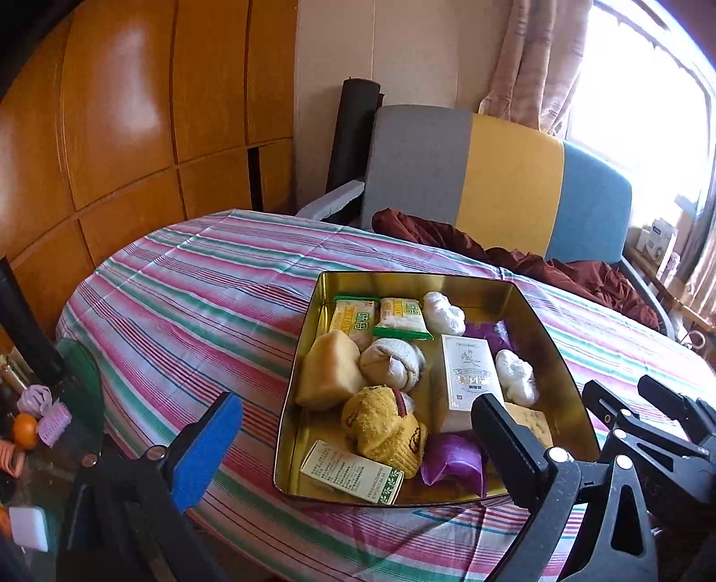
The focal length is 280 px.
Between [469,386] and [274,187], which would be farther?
[274,187]

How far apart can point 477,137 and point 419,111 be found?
0.819 feet

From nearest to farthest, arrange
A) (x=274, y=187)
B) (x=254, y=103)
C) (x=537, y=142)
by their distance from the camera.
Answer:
(x=537, y=142) → (x=254, y=103) → (x=274, y=187)

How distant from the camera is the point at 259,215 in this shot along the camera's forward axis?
67.4cm

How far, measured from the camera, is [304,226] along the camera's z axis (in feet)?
1.987

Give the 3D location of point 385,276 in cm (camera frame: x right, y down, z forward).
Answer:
(4.0, -4.8, 36.5)

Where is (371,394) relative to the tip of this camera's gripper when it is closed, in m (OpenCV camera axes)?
(0.013, 0.029, 0.075)

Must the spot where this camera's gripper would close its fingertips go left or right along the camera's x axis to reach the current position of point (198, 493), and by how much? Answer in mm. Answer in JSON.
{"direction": "left", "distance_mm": 50}

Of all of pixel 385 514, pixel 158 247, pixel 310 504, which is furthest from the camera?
pixel 158 247

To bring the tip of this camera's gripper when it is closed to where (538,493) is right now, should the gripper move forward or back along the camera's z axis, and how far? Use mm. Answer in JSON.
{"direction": "back", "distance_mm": 79}

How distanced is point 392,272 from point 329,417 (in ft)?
0.674

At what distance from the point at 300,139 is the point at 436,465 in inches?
61.92

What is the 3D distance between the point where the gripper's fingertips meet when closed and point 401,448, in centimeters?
9.2

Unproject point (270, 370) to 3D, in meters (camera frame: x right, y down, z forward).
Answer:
(-0.096, 0.066, 0.295)

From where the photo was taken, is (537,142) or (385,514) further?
(537,142)

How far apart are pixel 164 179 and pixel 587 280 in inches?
51.23

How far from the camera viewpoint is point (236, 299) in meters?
0.394

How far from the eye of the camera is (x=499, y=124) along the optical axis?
29.54 inches

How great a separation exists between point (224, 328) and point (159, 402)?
13.8 cm

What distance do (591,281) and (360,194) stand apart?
89.6 centimetres

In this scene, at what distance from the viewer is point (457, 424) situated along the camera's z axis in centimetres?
19.7

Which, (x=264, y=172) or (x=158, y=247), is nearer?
(x=158, y=247)

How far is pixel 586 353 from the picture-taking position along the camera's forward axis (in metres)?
0.319

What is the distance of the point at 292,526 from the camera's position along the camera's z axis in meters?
0.166

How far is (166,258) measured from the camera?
0.505m

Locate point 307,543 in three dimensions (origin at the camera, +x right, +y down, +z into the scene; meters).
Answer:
(-0.038, 0.180, 0.155)

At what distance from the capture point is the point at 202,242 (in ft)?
1.834
